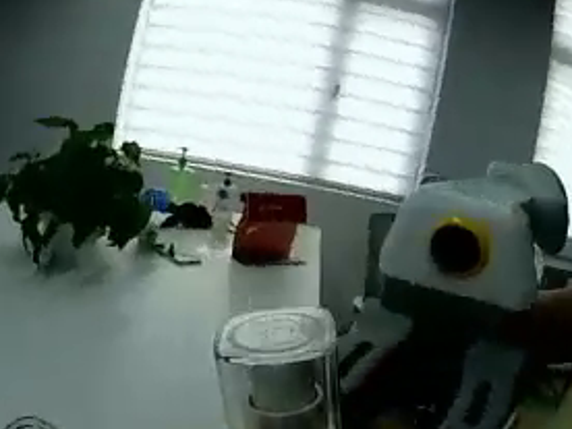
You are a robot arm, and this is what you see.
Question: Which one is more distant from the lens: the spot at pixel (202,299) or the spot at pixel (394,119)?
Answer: For the spot at pixel (202,299) versus the spot at pixel (394,119), the deeper object is the spot at pixel (394,119).

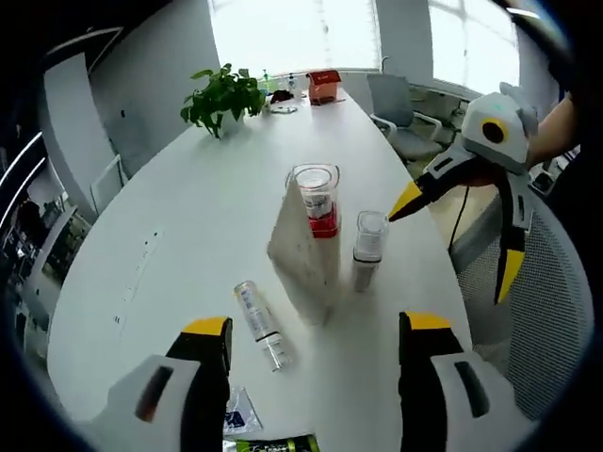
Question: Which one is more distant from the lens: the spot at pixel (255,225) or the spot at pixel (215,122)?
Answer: For the spot at pixel (255,225) versus the spot at pixel (215,122), the deeper object is the spot at pixel (215,122).

